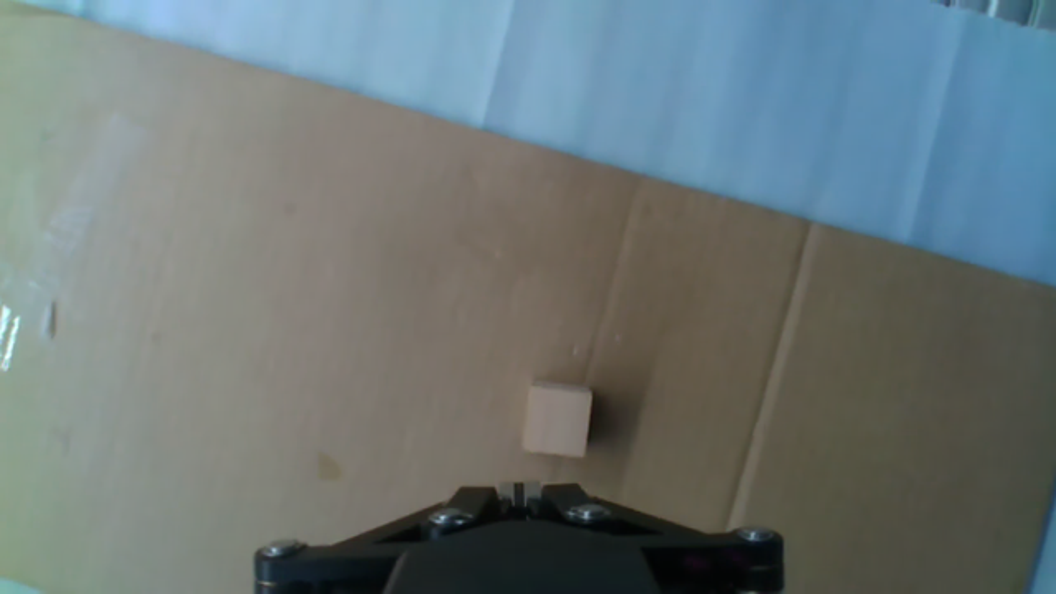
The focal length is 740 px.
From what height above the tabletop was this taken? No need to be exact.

0.37 metres.

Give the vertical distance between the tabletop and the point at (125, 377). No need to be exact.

0.00 metres.

